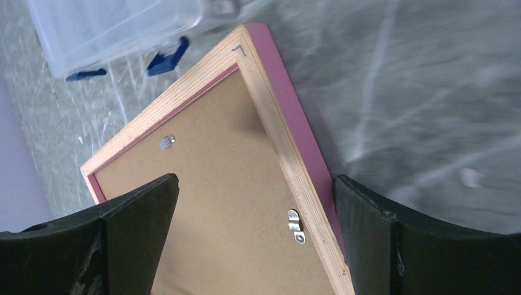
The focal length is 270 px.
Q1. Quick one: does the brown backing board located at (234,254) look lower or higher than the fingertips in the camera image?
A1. lower

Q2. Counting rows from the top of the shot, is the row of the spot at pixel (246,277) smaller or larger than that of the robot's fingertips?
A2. larger

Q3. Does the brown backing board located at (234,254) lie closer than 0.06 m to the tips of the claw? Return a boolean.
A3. false

